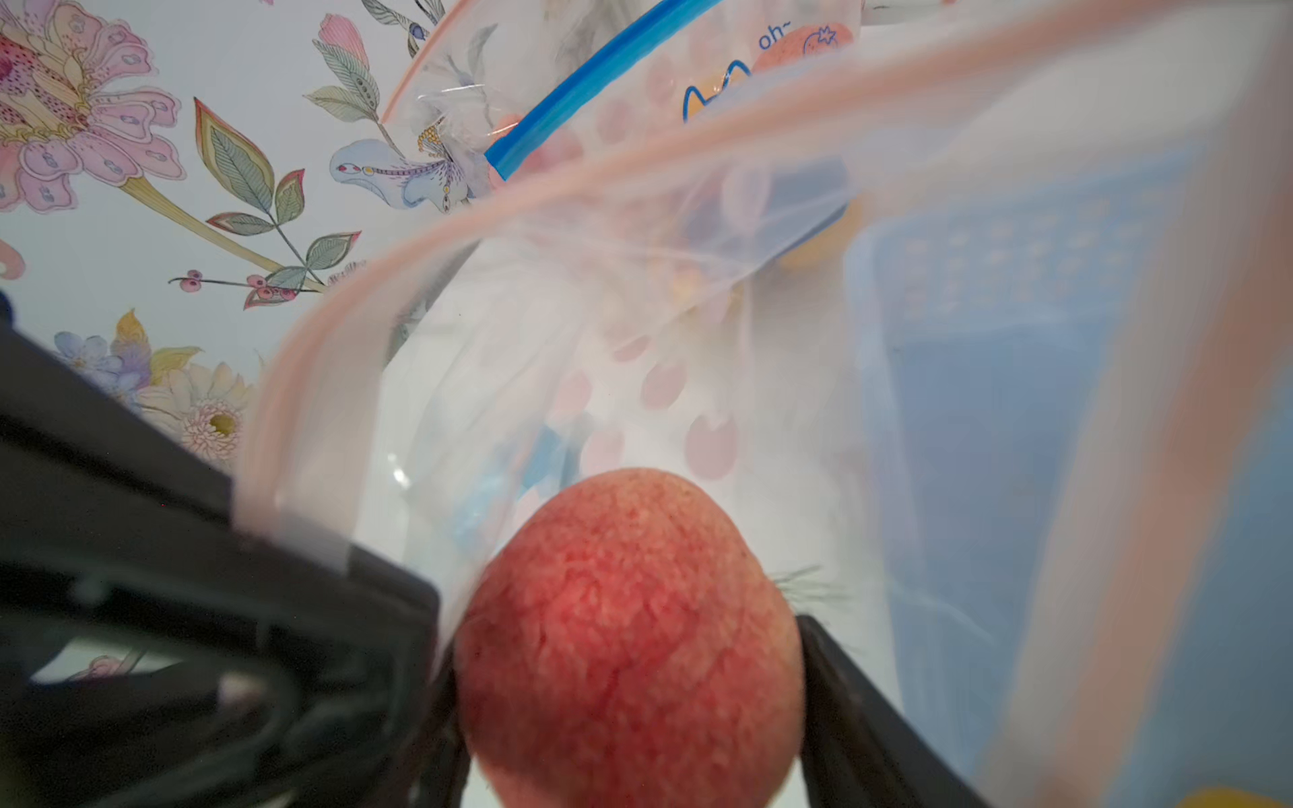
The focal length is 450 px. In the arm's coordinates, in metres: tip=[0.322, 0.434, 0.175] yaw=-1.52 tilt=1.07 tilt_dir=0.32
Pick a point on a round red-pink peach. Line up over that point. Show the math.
Round red-pink peach: at (631, 631)
Where the gripper would land: (634, 645)
Offset right in the picture ≈ 0.013 m
Offset up in the picture ≈ 0.000 m
Picture right, in the arm's axes = (cos(yaw), sin(yaw)) = (cos(-1.52), sin(-1.52)) = (0.051, -0.999)
Picture up, in the arm's axes = (-sin(yaw), cos(yaw)) = (0.999, 0.051)
Move = offset right × picture right + offset up × picture up = 0.013 × (0.051, -0.999) + 0.000 × (0.999, 0.051) = (0.001, -0.013) m
Target = tip + move = (0.322, 0.434) + (0.001, -0.013) = (0.323, 0.421) m
Distance to move = √(0.001² + (-0.013)²) = 0.013 m
Lined up before the move (within 0.02 m)? 0.013 < 0.02, so yes
